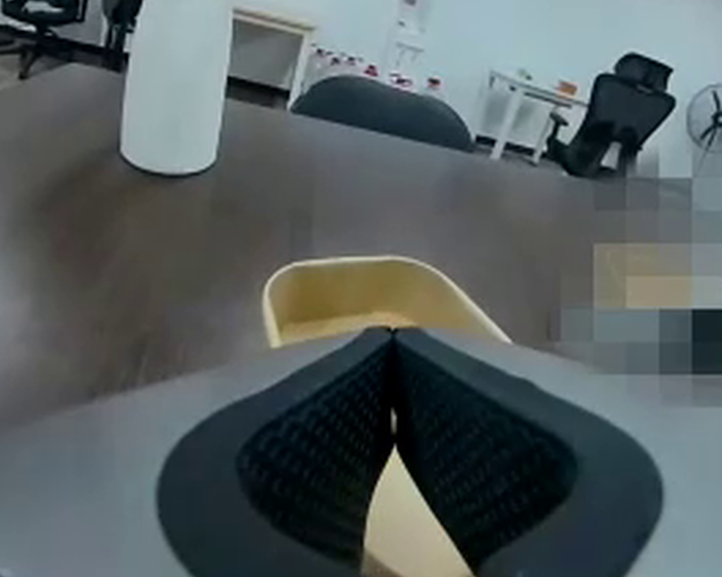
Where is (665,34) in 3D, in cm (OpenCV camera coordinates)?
(298.1, -218.1, 283.9)

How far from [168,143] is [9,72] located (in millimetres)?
2952

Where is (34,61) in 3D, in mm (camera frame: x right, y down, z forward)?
(-2269, -1315, 2103)

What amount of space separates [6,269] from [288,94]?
3147 mm

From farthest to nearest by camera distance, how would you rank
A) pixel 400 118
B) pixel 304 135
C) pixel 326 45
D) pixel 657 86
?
pixel 326 45
pixel 657 86
pixel 400 118
pixel 304 135

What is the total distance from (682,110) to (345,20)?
359.5cm

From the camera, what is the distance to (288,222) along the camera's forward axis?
0.334 m

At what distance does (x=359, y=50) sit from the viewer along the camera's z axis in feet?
9.022

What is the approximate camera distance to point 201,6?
255mm

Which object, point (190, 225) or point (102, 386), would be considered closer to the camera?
point (102, 386)

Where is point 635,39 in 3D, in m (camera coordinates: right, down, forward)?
(2.592, -2.094, 2.861)

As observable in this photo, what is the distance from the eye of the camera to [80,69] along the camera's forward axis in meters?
0.463

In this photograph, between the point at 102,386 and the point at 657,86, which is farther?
the point at 657,86

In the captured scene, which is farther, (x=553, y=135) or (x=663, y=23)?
(x=663, y=23)

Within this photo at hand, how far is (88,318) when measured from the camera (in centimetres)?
20.7

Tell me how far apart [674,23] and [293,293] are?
4.631m

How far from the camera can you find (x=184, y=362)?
209 millimetres

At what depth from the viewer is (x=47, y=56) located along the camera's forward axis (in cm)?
220.8

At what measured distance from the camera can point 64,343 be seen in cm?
19.2

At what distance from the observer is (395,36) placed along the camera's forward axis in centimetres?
266.8

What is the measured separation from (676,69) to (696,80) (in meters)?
0.332

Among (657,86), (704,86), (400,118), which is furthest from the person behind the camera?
(704,86)

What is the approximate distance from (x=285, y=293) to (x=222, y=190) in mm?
165
